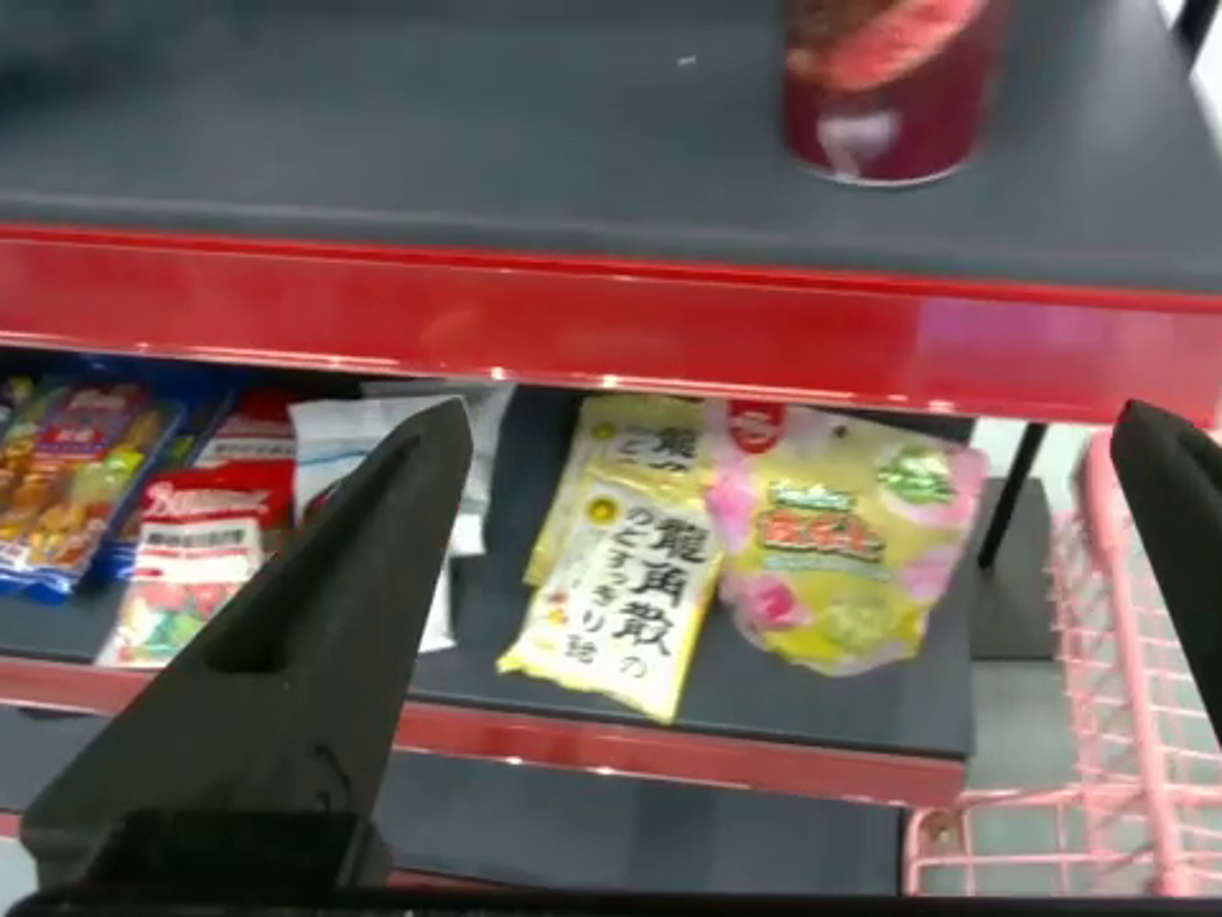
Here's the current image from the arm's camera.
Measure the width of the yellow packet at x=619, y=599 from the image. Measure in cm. Just about 11.8 cm.
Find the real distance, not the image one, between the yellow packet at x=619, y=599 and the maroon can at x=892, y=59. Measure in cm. Roughly 46.1 cm in a straight line.
